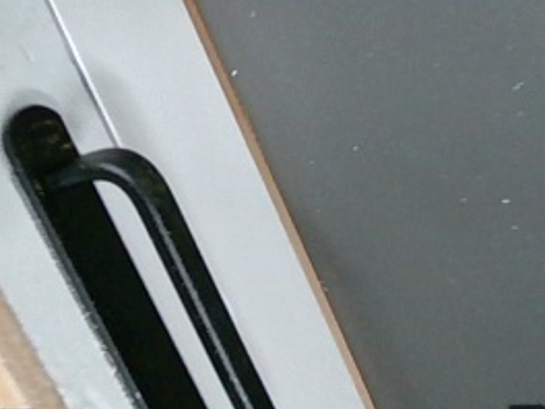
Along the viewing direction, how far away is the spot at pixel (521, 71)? The camera is 35.4 cm from the spot at pixel (521, 71).
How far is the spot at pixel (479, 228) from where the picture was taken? Around 38.9 cm.
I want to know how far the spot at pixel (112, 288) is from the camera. Somewhere near 26.5 cm.
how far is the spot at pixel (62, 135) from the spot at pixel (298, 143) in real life Roughly 15.9 cm.
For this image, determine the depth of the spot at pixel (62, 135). Depth: 26.2 cm.
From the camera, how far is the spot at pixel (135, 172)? 24.6 cm, roughly.
